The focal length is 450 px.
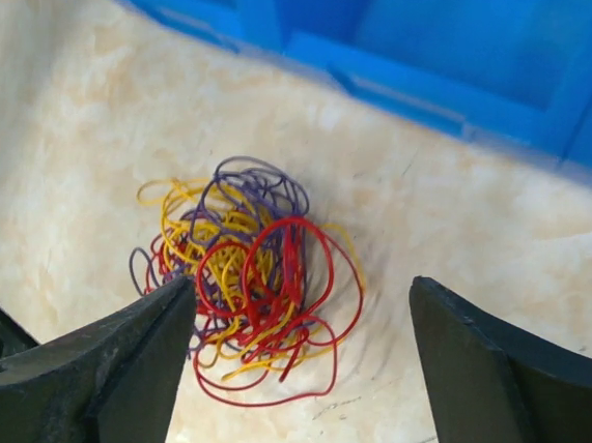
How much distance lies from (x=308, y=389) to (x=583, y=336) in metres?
0.15

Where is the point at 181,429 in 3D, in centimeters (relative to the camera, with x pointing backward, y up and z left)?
(-29.5, -13.6, 7.4)

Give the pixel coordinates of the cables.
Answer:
[247,270]

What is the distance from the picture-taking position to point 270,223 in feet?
0.85

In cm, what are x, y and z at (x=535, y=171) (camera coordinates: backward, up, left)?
(-22.1, 2.5, -12.2)

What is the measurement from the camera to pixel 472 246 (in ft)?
0.75

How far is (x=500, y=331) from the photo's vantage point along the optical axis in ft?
0.31

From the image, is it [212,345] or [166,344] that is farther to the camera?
[212,345]

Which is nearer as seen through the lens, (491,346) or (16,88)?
(491,346)

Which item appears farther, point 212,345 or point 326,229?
point 212,345

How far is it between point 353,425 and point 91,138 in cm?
29.0

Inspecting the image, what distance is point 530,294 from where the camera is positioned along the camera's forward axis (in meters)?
0.21

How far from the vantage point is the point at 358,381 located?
248mm

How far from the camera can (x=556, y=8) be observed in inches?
8.76

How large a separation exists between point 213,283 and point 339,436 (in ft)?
0.37

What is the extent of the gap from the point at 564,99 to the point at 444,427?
11.7cm

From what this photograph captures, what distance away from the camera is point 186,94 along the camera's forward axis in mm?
327

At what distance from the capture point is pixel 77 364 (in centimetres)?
7.7
